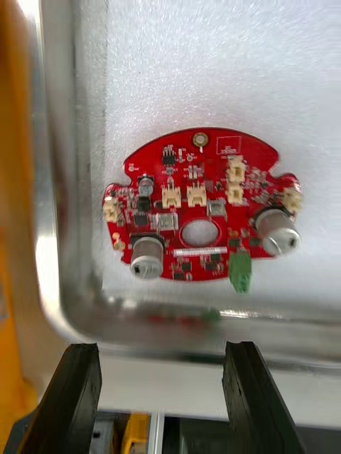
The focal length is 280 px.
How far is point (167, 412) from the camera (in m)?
0.233
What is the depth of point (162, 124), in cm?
12.2
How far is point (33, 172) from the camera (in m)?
0.112
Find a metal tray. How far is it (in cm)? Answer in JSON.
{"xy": [53, 284], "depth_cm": 13.6}
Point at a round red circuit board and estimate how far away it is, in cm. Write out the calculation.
Position in the image: (199, 213)
Edges: (105, 192), (295, 219)
Span in the image = √((295 - 105)² + (219 - 192)²) = 192 px
Actual span ≈ 8.9 cm
Distance from the camera = focal length · actual span / span in the image = 280 · 8.9 / 192 = 13.0 cm
